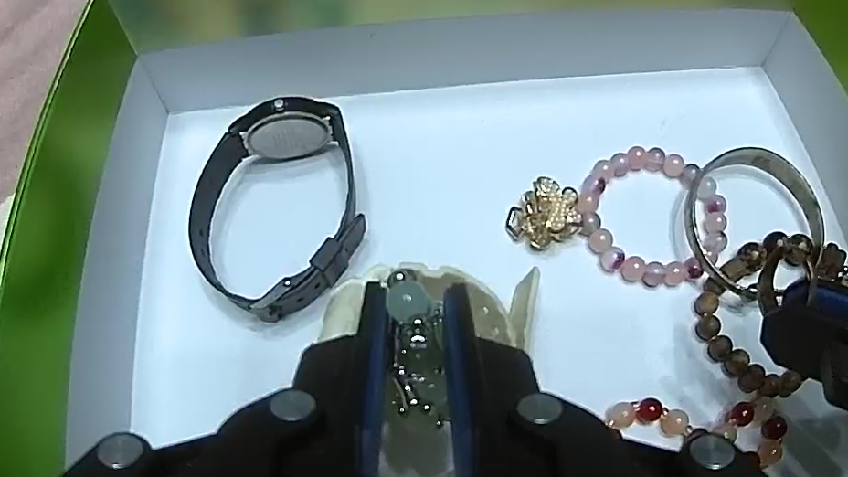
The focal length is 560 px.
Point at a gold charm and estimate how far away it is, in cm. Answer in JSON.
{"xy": [546, 217], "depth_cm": 17.7}
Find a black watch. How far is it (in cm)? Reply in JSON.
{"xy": [287, 127], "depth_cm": 18.7}
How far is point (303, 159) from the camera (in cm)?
20.6
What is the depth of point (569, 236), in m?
0.184
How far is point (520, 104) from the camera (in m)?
0.217
